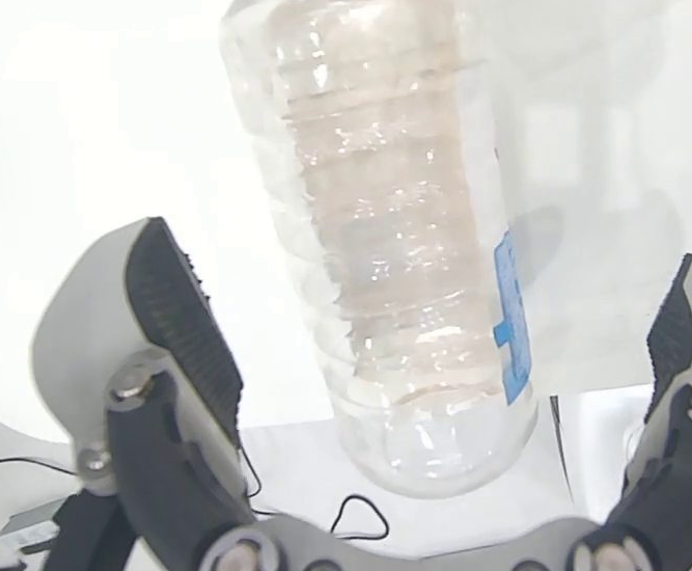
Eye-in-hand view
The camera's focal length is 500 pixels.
Please tell me the depth of the spot at pixel column 647, row 87 as seen from the camera. Use centimeters.
Answer: 13.4 cm
Please tell me the depth of the spot at pixel column 31, row 526 as seen from the camera. Use centimeters.
Answer: 137.7 cm
Please tell me the depth of the spot at pixel column 506, row 352 as seen from the camera. Use centimeters.
Answer: 13.4 cm
Please tell me the depth of the spot at pixel column 5, row 466 as seen from the camera. Use centimeters.
Answer: 137.3 cm
Please tell me the depth of the spot at pixel column 585, row 416 as seen from the camera. Use centimeters.
Answer: 58.0 cm
Please tell me the depth of the spot at pixel column 664, row 178 as seen from the camera. Use centimeters.
Answer: 14.6 cm
